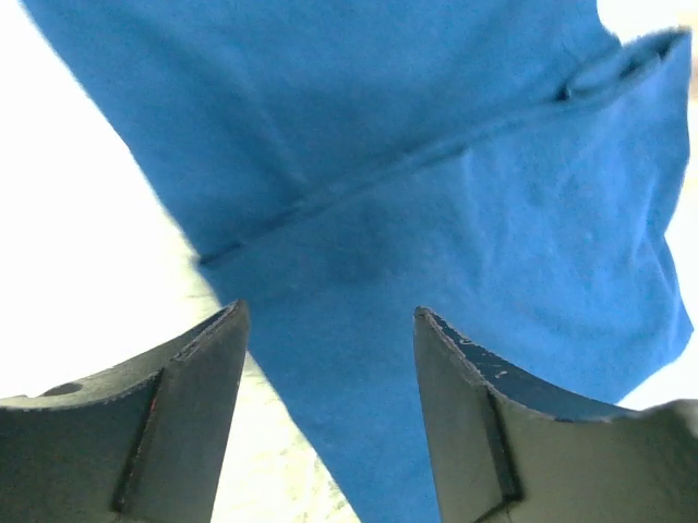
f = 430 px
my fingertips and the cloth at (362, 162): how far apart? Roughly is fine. The cloth at (362, 162) is located 8 centimeters from the end effector's fingertips.
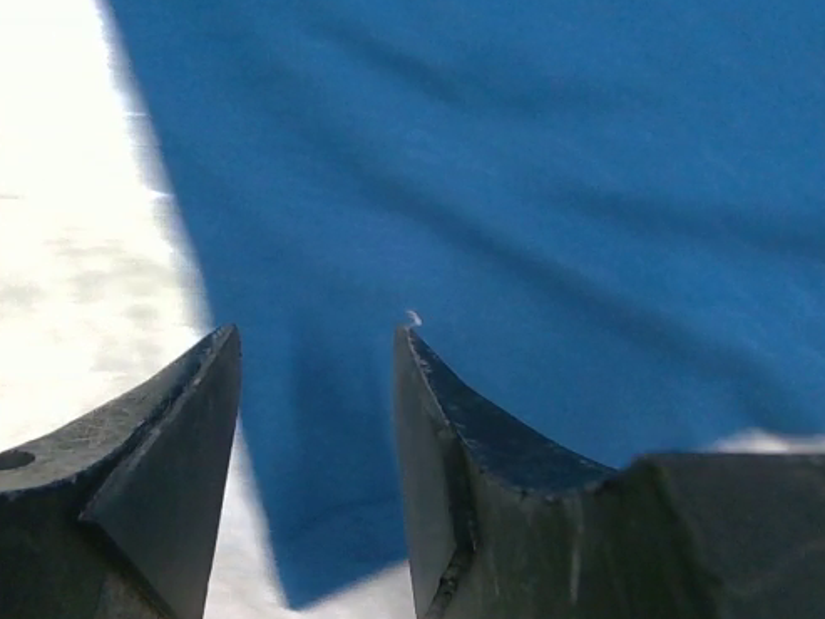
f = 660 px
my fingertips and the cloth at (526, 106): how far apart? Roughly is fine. The cloth at (526, 106) is located 9 centimeters from the end effector's fingertips.
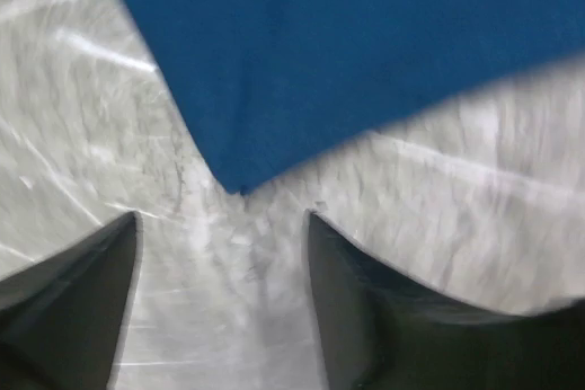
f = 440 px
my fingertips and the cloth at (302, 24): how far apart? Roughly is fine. The cloth at (302, 24) is located 11 centimeters from the end effector's fingertips.
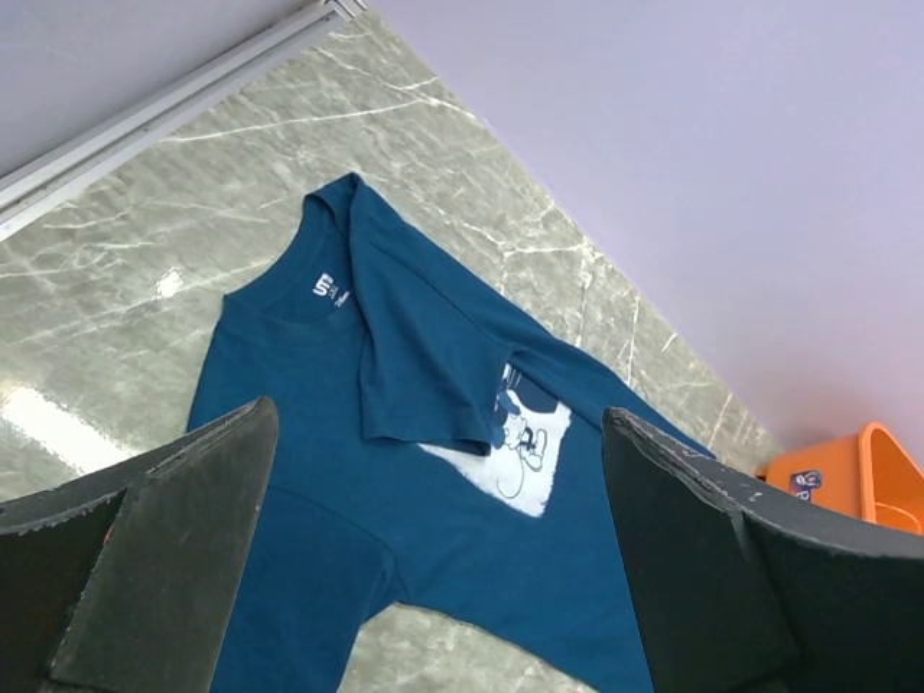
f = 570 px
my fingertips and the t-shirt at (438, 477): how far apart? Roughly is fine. The t-shirt at (438, 477) is located 38 centimeters from the end effector's fingertips.
